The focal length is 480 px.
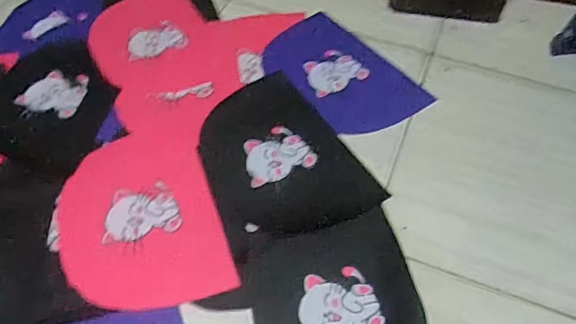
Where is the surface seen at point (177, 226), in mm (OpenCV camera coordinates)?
(-151, 88, 658)

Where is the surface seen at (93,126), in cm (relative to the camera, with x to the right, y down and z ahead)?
(-30.3, -5.6, 75.2)

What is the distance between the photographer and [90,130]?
0.75 m

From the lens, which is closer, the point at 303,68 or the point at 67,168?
the point at 67,168

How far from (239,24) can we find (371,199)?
17.08 inches

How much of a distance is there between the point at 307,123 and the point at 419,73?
0.763ft

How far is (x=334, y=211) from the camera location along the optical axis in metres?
0.68

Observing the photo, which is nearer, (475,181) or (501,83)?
(475,181)

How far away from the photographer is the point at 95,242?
0.64 meters

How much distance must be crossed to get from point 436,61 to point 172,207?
0.52 meters

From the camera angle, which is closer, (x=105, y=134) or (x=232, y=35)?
(x=105, y=134)

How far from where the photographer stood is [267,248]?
0.64 meters

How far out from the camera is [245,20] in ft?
3.03

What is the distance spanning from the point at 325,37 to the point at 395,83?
0.539ft

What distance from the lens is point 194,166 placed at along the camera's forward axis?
0.71 m

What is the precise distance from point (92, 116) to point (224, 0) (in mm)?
349

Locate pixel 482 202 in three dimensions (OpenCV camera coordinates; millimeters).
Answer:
(271, 57, 672)

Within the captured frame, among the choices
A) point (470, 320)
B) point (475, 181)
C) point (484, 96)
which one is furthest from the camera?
point (484, 96)

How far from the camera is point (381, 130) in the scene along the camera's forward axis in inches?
30.06

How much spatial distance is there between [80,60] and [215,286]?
48.5 centimetres

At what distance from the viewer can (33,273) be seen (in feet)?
2.01

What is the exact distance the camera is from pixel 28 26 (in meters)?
0.90

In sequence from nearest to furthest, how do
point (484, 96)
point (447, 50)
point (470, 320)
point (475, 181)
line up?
point (470, 320) < point (475, 181) < point (484, 96) < point (447, 50)
